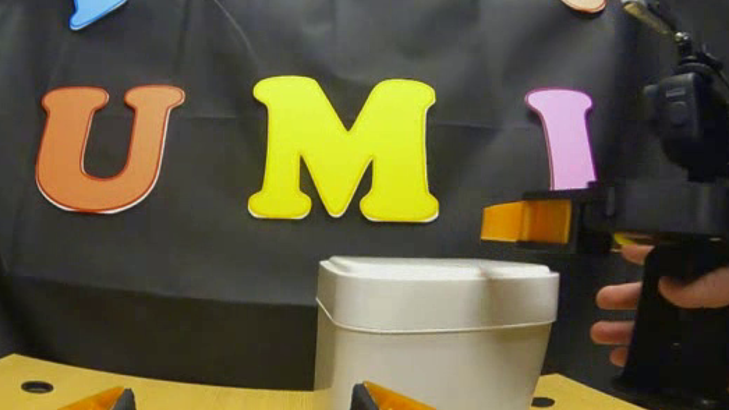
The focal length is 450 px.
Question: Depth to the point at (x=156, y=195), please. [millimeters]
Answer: 688mm

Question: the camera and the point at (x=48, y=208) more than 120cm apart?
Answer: nope

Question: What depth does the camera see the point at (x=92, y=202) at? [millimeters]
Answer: 661mm

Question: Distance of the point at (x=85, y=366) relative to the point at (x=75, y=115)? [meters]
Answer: 0.534m

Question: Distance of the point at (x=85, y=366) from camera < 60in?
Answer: yep

